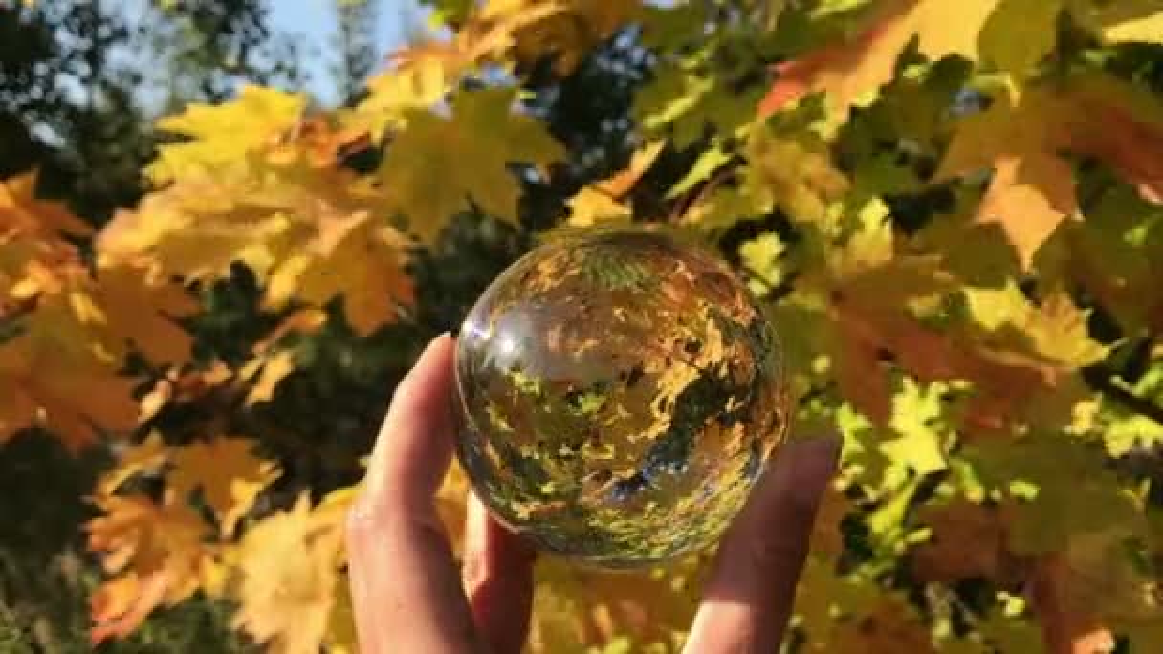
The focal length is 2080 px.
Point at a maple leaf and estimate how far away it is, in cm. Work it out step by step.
Position in the image: (274, 234)
Edge pixels: (117, 215), (400, 257)
Span in pixels = sqrt((400 - 117)^2 + (257 - 215)^2) = 286 px
Actual span ≈ 11.2 cm
Depth = focal length * actual span / span in pixels = 2080 * 11.2 / 286 = 81.5 cm
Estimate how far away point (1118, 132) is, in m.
0.717
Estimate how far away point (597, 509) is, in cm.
59.8
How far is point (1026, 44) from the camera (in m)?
0.668
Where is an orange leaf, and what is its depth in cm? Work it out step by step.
Position in the image: (144, 559)
Edge pixels: (108, 637), (167, 503)
Span in pixels = sqrt((167 - 108)^2 + (637 - 503)^2) = 146 px
Actual span ≈ 7.6 cm
Depth = focal length * actual span / span in pixels = 2080 * 7.6 / 146 = 108.3 cm
